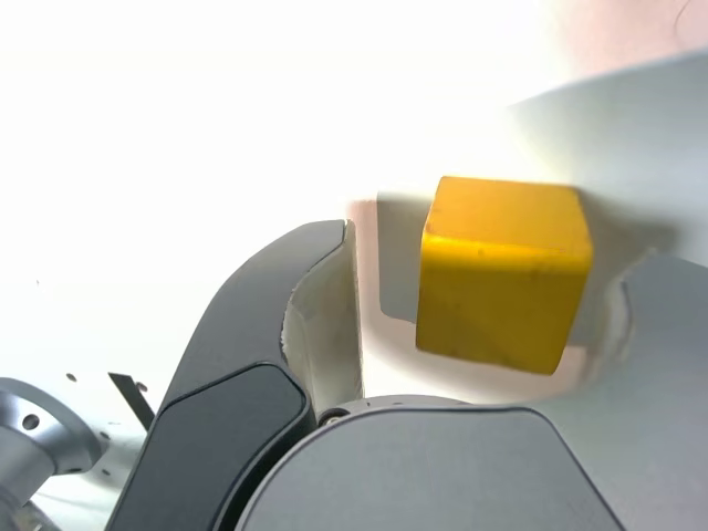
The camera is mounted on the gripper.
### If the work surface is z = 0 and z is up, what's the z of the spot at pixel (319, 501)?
110 millimetres

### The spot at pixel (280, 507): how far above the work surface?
111 millimetres

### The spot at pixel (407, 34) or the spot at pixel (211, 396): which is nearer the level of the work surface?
the spot at pixel (407, 34)

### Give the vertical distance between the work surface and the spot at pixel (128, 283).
0 millimetres

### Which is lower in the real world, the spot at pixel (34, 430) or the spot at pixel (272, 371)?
the spot at pixel (34, 430)

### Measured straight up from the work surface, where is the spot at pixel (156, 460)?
109 millimetres

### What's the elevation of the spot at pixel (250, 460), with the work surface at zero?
105 millimetres

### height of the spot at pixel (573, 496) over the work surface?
102 millimetres

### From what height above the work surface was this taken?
134 millimetres

